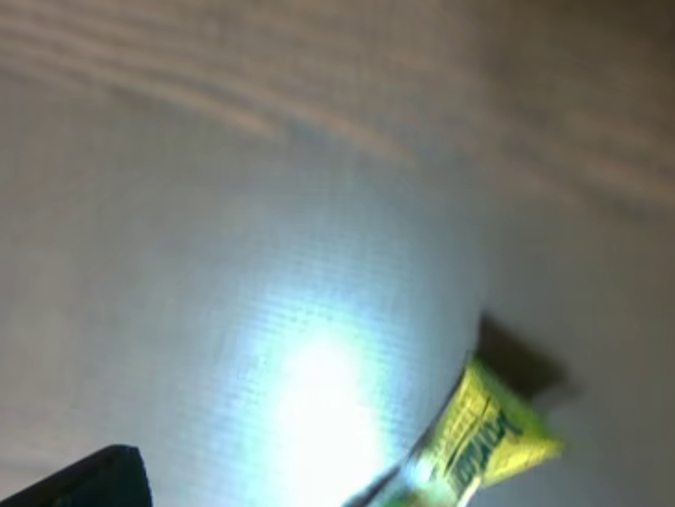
- Can you tell me whether the spot at 200,393 or the spot at 557,341 is closer to the camera?
= spot at 557,341
- I'd like to know the distance between the spot at 454,176 and the spot at 557,341. (in inches)
= 3.4
- How far is the spot at 4,402 beyond the spot at 454,176 as seen from the camera? (in inches)
= 2.6
- Judge whether the spot at 555,254 lies more than 20 inches away from the camera. (Y/N)
= N
